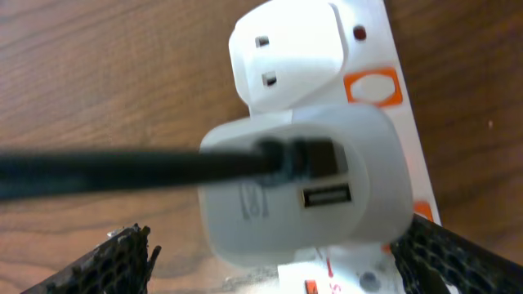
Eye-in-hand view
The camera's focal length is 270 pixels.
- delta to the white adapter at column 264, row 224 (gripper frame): 2 mm to the right; 16 mm up; 8 mm back
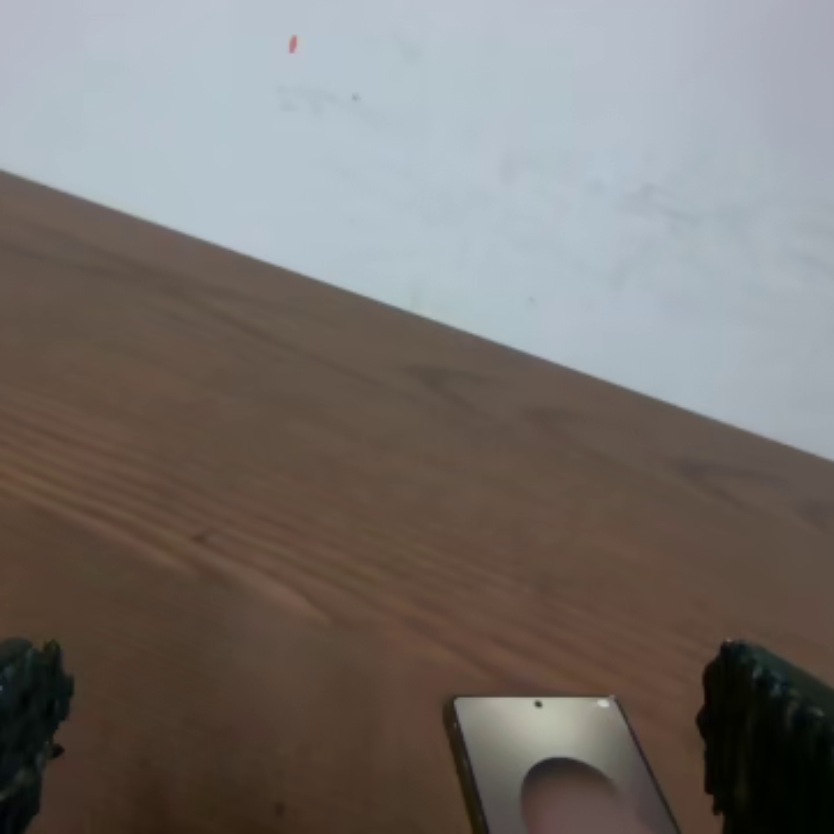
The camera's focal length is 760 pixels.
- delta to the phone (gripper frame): 62 mm to the right; 167 mm down; 123 mm forward
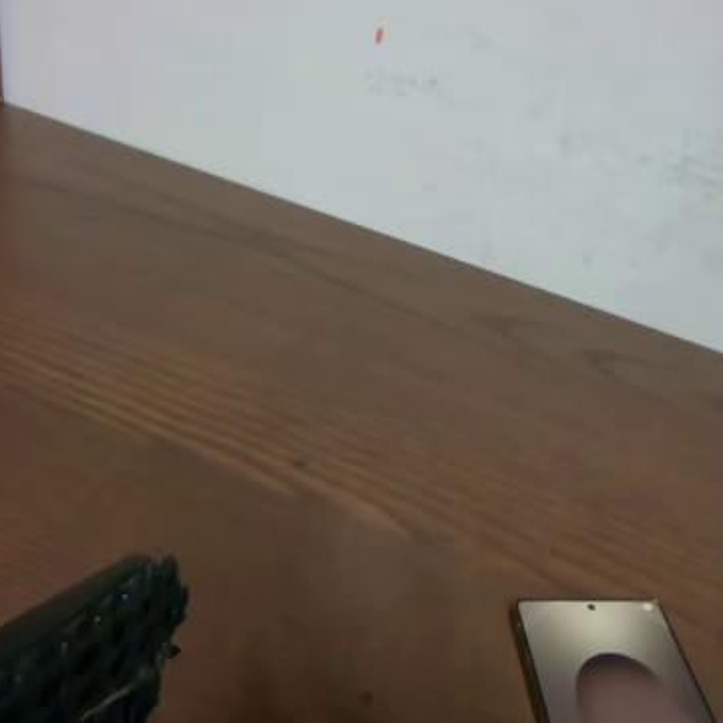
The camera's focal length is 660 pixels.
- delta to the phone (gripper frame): 62 mm to the right; 167 mm down; 124 mm forward
